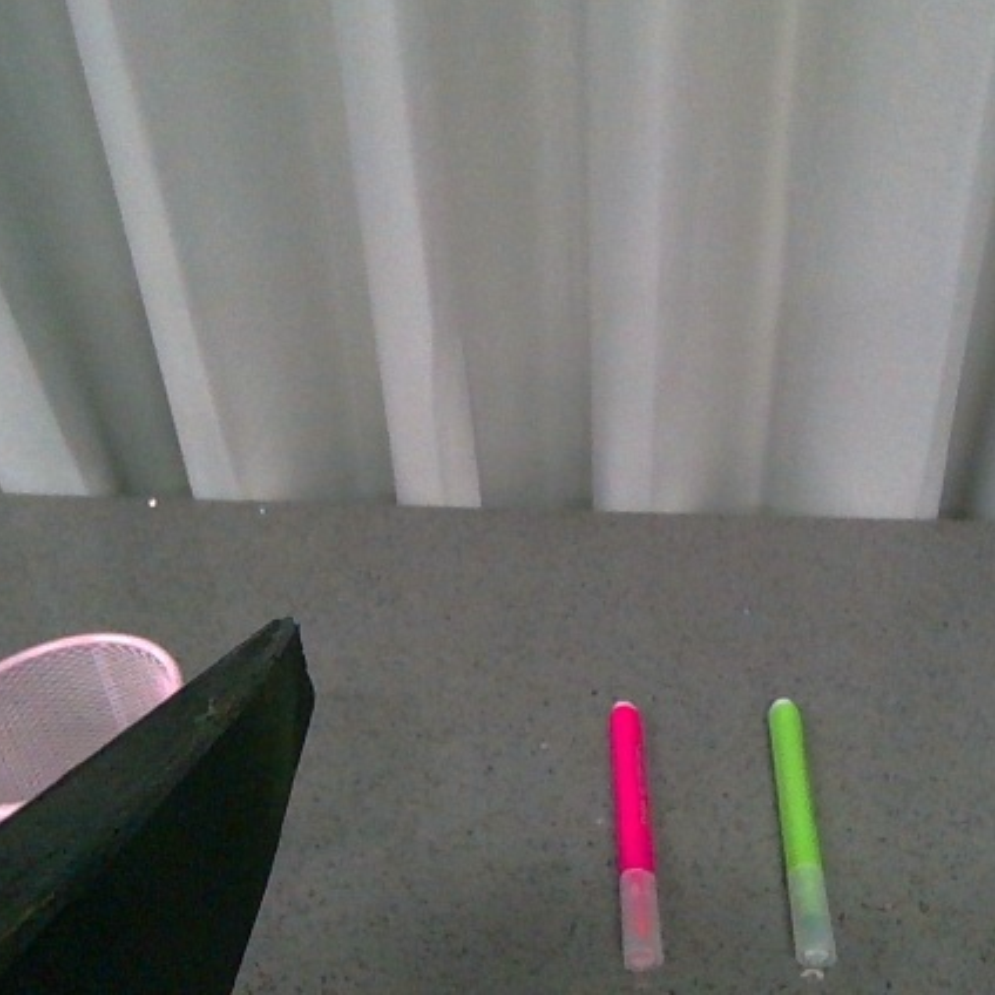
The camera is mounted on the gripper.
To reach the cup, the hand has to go left.
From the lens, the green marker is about 18.3 in away.
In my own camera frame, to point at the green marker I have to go down.
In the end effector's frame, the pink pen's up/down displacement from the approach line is 11.2 in down.
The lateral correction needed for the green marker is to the right.
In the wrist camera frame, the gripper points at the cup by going down.
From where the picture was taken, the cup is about 14.6 in away.
